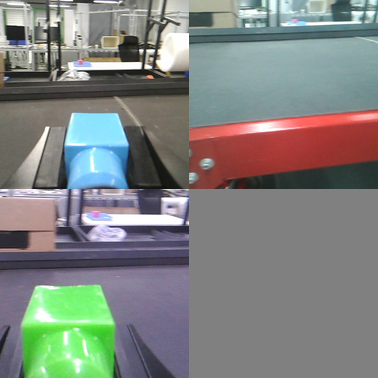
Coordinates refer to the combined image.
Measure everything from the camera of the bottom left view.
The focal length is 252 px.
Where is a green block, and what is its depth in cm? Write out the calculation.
Location: (67, 311)
Edge pixels: (22, 344), (114, 344)
Span in pixels = 114 - 22 = 92 px
Real span ≈ 3.4 cm
Distance from the camera = focal length · real span / span in pixels = 252 · 3.4 / 92 = 9.3 cm
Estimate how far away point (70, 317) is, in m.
0.096
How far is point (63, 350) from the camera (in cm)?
8.6
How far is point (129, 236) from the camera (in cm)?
198.3
